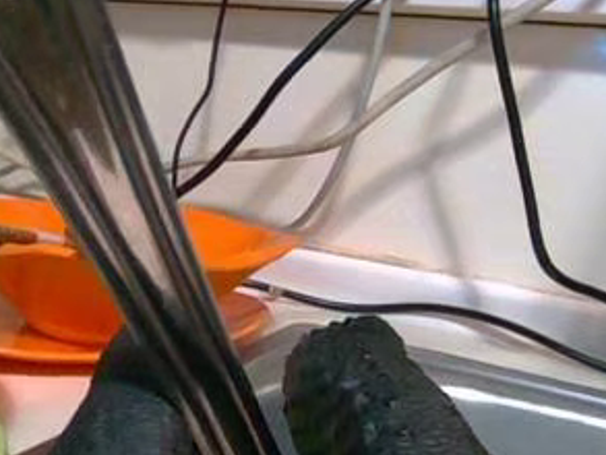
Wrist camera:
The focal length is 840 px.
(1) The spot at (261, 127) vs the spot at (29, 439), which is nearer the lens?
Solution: That would be the spot at (29, 439).
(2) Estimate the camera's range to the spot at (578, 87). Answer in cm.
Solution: Close to 52.0 cm.
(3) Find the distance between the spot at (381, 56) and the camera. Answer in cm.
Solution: Estimated at 55.3 cm.
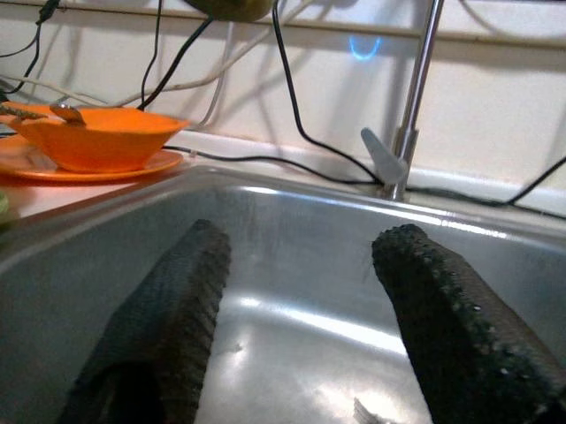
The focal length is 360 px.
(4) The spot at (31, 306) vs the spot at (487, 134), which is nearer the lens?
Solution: That would be the spot at (31, 306).
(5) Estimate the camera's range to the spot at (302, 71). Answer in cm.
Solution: Close to 49.6 cm.
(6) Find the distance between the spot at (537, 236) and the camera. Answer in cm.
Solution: Estimated at 37.4 cm.
